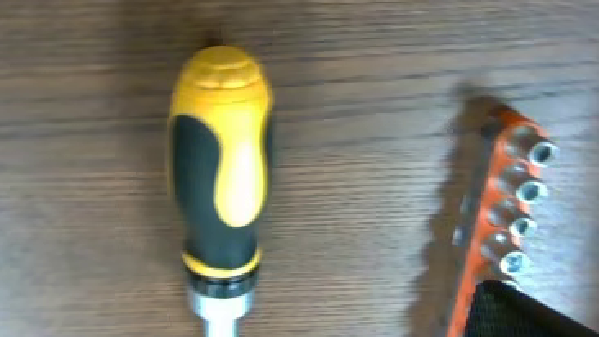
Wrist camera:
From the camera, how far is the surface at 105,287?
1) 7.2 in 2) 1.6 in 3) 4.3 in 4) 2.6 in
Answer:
1
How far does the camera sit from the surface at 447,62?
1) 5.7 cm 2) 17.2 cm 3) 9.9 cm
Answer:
2
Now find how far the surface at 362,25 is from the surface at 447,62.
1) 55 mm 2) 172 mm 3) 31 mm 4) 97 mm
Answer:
3
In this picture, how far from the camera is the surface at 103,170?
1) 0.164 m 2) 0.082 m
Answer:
1
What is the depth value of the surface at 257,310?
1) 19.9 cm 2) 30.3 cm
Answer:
1
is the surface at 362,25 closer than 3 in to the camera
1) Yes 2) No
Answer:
2
